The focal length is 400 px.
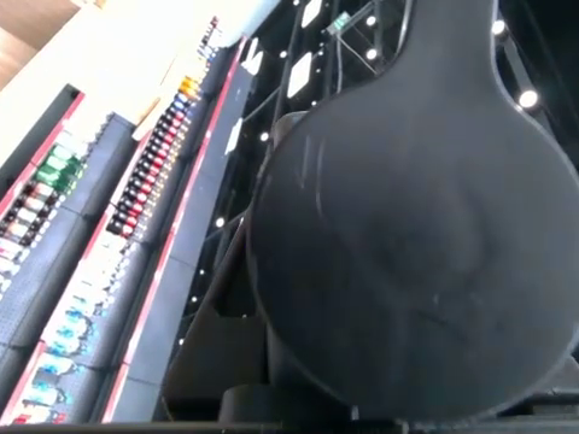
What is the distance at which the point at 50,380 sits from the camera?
234.2 centimetres

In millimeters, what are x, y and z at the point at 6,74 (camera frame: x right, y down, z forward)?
(-487, -247, 698)

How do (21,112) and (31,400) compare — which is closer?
(21,112)

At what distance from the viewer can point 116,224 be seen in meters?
2.715

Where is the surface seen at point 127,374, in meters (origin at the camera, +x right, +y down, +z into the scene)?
(-1.010, 0.988, 2.508)

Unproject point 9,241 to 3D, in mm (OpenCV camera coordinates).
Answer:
(-1645, 145, 2384)

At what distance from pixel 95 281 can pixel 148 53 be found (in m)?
2.106

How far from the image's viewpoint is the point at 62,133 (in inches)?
105.07

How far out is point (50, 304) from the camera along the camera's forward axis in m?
2.470

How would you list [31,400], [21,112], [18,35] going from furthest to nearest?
[31,400] > [18,35] > [21,112]

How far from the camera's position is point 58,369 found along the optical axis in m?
2.378

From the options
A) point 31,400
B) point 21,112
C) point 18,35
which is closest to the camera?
point 21,112

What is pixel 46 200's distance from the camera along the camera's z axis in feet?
8.319

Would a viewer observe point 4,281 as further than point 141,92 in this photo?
Yes

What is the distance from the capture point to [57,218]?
2.613m

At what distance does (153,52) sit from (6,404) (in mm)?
2236

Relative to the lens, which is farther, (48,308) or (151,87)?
(48,308)

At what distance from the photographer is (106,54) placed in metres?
0.779

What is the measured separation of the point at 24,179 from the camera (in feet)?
8.097

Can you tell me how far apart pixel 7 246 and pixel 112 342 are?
857 mm

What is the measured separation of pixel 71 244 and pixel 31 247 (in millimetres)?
228

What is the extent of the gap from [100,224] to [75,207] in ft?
0.649

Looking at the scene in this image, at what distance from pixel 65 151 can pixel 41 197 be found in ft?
1.094
